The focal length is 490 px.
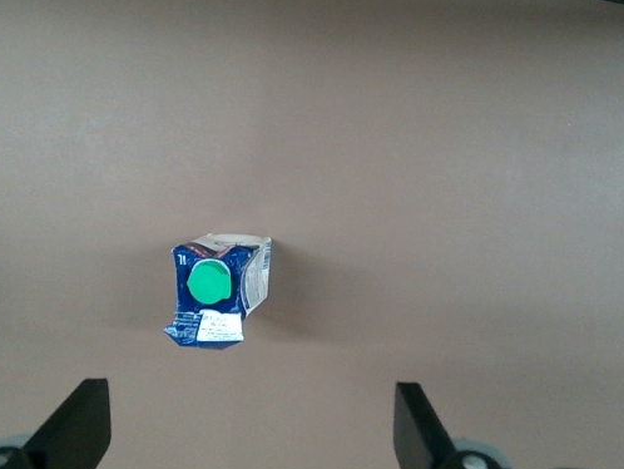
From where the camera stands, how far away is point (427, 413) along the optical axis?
13.1 cm

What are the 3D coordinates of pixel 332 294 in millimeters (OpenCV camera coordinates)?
(23, 69, 568)

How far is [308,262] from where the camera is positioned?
56.5 cm

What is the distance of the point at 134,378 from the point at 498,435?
1.415 ft

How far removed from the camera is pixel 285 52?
55.1 cm

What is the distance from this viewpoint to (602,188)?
1.848 ft

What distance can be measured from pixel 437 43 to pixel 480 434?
1.491 ft

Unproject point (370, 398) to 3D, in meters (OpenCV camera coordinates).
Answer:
(0.067, 0.191, 0.575)

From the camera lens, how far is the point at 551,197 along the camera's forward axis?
56.3cm

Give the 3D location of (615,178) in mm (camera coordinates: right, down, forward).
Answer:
(345, -64, 563)

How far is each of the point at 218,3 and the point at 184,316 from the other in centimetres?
37.5

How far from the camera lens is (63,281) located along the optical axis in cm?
56.4

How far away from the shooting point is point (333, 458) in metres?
0.579

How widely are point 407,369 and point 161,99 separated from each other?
0.426 meters

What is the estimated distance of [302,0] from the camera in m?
0.548

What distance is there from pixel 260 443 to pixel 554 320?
37.1 cm

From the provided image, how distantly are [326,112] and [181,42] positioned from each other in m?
0.188

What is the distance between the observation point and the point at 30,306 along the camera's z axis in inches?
22.26
